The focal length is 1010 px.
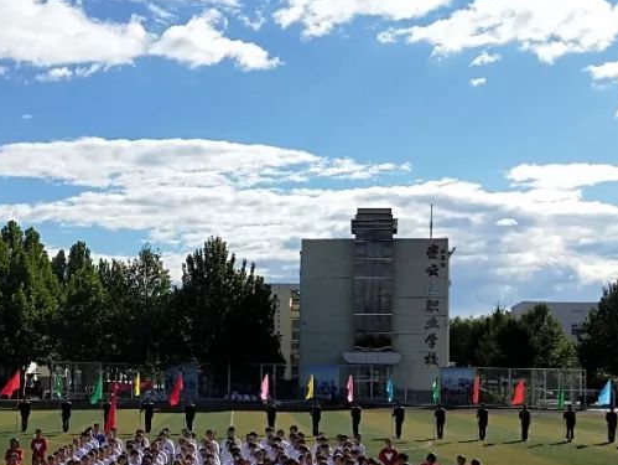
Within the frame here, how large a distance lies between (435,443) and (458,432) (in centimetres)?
601

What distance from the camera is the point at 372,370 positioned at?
79215mm

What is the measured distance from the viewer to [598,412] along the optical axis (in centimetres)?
6368

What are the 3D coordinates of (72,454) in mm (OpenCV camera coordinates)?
(-4819, 4525, 19915)

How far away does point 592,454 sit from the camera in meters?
36.9

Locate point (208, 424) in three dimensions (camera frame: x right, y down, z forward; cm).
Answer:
(-499, 961, 4950)

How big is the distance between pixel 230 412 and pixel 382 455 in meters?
40.6

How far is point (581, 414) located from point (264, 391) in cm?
2639

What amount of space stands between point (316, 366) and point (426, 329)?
9.24 meters

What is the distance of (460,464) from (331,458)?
2.63m

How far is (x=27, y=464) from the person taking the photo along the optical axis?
95.4 feet

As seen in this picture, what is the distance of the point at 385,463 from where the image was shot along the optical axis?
65.8 ft

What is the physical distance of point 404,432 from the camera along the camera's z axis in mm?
45938

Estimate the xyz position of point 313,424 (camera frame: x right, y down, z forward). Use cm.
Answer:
(21, 800, 4157)

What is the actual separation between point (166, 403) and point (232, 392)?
6841mm

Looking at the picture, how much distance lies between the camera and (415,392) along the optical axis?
77.5 m

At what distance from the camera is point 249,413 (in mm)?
59788

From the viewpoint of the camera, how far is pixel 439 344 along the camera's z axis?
80.8m
